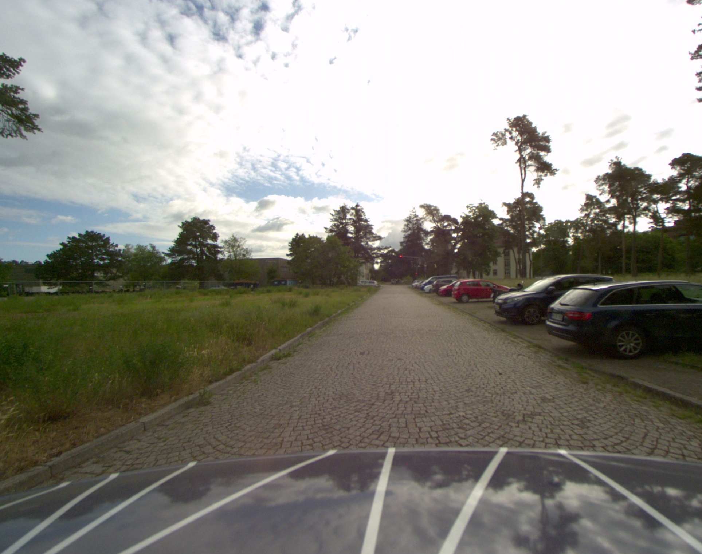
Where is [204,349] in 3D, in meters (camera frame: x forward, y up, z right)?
(7.21, -1.51, -2.93)

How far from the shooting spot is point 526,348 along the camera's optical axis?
7816 millimetres

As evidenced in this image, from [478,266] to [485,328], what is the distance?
6665cm

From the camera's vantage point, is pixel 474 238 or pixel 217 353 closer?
pixel 217 353

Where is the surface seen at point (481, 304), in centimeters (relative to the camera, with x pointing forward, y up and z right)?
(2019, -173, 841)

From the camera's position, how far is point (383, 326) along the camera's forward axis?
1182cm

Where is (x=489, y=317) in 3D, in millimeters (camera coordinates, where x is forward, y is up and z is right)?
(13688, -1744, 6088)

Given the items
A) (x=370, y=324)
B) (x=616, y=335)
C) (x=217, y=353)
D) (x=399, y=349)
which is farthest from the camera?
(x=370, y=324)

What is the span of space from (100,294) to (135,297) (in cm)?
325

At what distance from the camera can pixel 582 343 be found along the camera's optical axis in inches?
224

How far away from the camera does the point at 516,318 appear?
33.1ft

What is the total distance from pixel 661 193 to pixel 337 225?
61.6 meters

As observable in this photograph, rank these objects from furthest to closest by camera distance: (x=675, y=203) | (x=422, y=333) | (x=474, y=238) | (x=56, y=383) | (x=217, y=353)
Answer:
(x=474, y=238)
(x=675, y=203)
(x=422, y=333)
(x=217, y=353)
(x=56, y=383)

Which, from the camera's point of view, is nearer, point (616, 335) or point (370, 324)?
point (616, 335)

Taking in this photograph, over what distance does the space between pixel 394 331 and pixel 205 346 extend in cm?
548

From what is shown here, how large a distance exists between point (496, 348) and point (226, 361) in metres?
6.03

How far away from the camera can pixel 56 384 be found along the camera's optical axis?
4.12m

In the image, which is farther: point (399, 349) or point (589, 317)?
point (399, 349)

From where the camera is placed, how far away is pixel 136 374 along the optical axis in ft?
16.2

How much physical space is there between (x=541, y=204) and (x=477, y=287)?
169 ft

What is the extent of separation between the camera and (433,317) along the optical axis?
13661 mm

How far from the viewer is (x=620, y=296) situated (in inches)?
224

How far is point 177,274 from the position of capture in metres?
84.3
